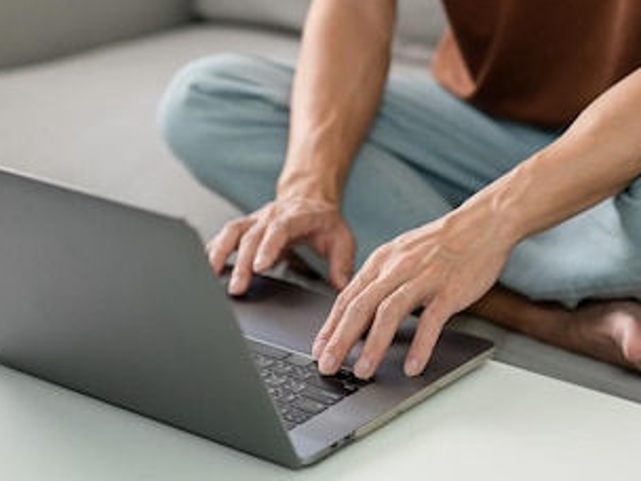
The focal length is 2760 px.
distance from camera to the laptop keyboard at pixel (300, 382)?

Around 7.9 feet

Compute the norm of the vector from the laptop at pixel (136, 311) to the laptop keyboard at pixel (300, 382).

Around 0.7 feet

